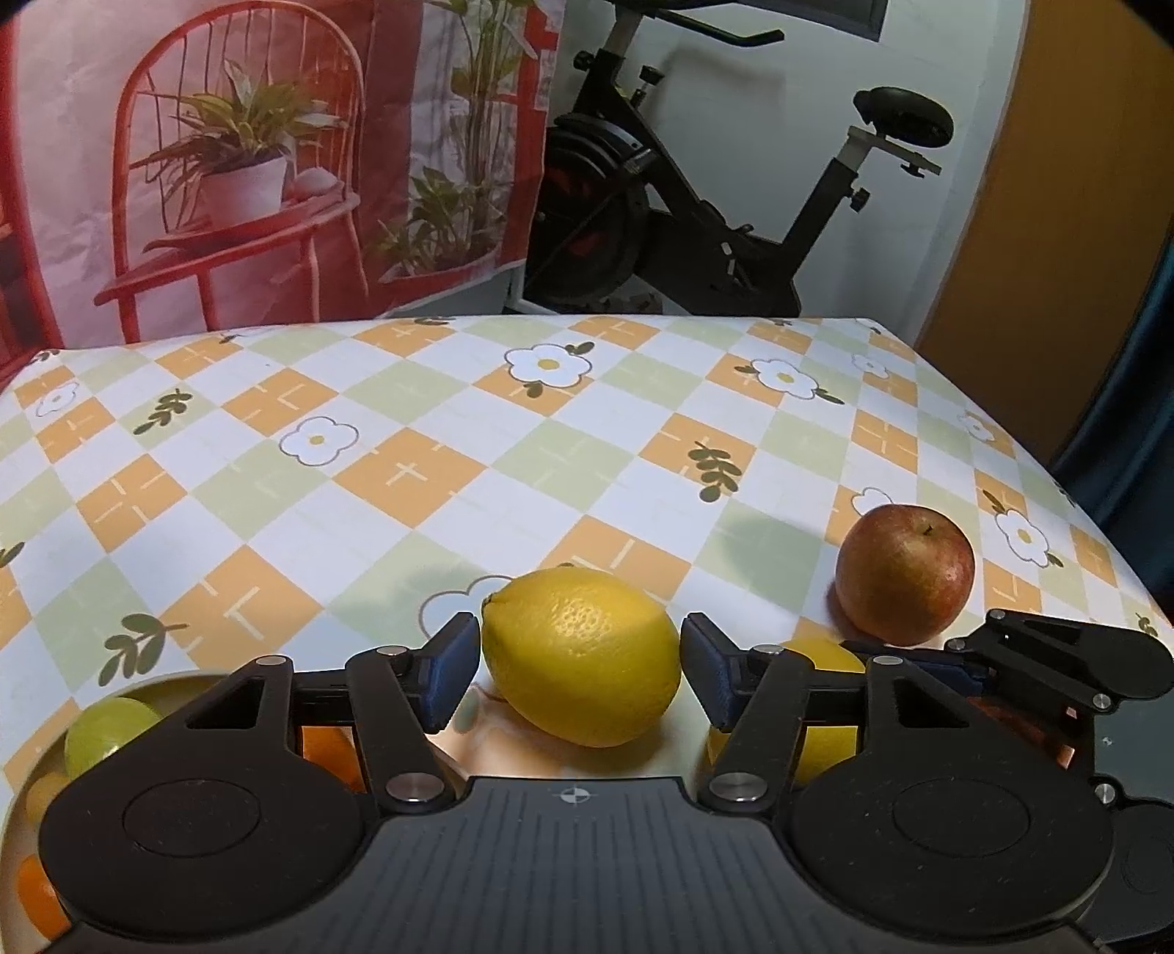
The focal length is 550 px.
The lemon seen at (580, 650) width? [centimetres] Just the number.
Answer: 5.9
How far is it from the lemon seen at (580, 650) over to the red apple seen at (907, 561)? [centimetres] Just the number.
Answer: 14.3
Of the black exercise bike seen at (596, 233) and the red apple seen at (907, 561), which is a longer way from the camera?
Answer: black exercise bike
